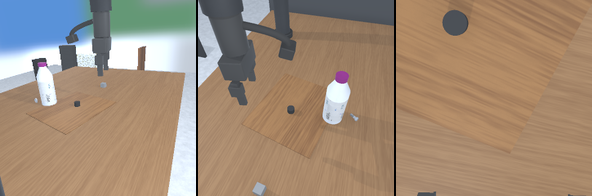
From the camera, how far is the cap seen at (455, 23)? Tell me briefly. It's about 7.6in away.
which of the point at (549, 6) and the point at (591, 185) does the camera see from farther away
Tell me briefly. It would be the point at (591, 185).
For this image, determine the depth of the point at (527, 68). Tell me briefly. Roughly 8.9in from the viewpoint.
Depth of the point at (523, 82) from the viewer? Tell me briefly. About 9.1in from the camera.
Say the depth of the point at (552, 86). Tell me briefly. Approximately 9.2in.
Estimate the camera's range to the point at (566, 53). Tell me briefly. The depth is 8.9in.
